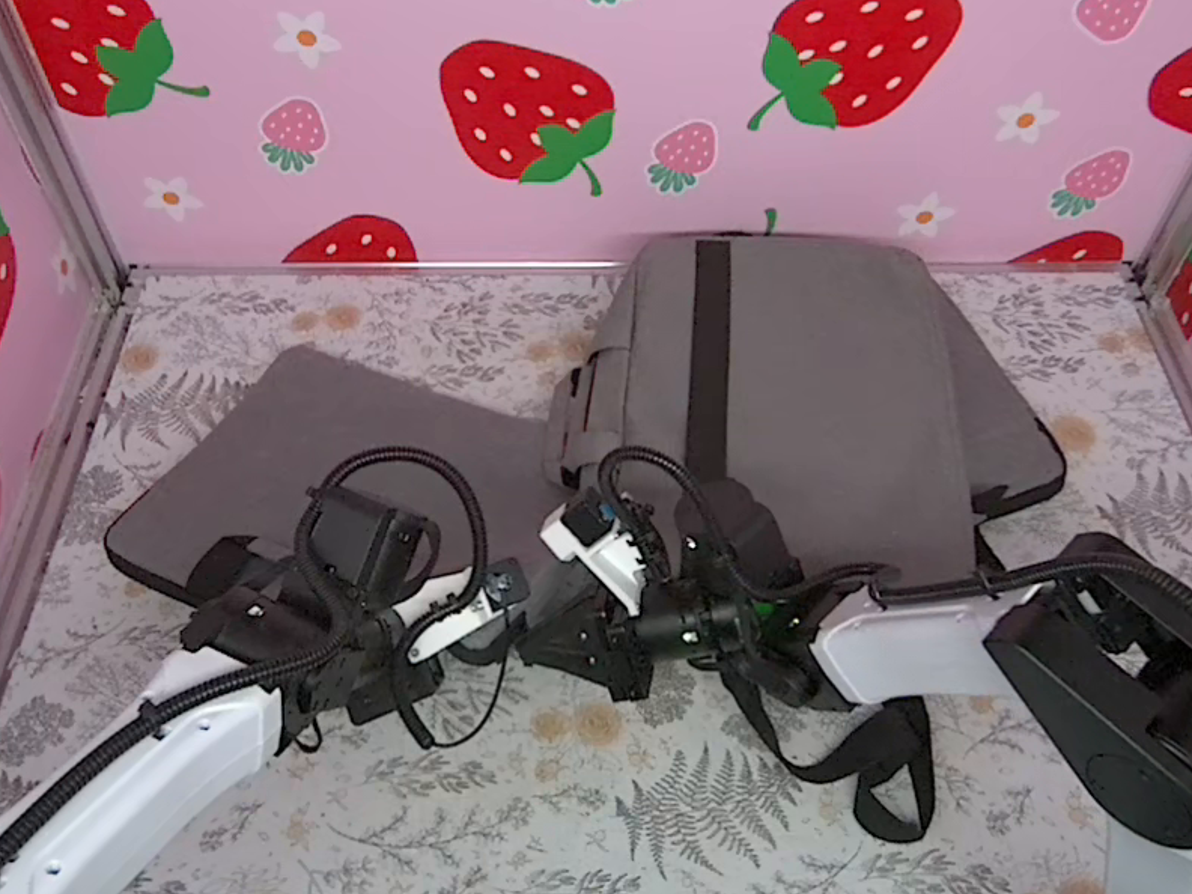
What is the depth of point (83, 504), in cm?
104.7
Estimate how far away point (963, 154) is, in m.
1.165
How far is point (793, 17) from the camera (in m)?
1.043
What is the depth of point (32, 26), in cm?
102.8
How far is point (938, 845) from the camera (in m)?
0.846
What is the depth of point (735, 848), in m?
0.847
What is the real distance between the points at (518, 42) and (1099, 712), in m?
0.796
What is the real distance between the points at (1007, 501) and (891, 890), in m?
0.364
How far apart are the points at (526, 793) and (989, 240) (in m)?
0.802
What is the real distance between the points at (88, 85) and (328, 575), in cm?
67.5
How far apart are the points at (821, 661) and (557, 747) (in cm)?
28.3
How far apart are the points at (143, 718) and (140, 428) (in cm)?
63.3
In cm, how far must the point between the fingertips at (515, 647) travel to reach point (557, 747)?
10.4
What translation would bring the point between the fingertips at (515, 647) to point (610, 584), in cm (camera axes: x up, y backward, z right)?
6.0, 5.5, 7.2
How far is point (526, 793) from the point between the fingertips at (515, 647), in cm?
12.2
